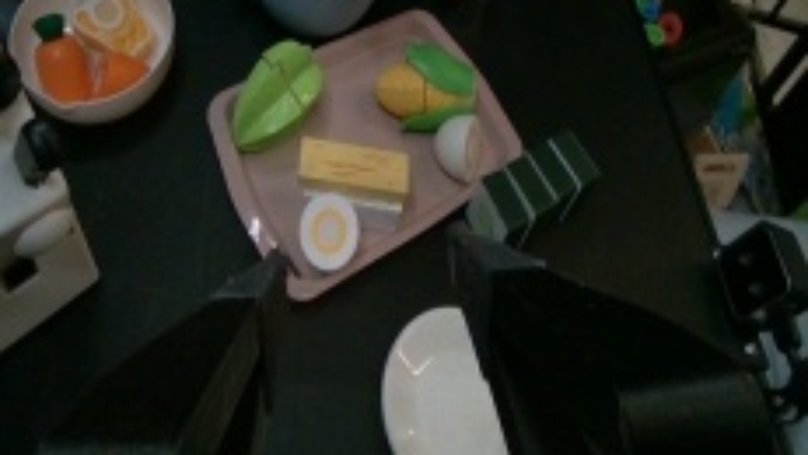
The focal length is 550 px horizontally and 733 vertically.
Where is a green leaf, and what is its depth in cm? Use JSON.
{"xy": [278, 92], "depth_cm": 40.7}
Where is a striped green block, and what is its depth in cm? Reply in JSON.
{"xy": [543, 183], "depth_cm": 39.5}
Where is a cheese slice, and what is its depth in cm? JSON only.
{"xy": [351, 169], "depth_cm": 37.9}
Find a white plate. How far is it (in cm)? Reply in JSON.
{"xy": [449, 411], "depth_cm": 34.6}
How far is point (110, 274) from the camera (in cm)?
35.8
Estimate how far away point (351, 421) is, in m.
0.34
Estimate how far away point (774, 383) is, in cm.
38.4
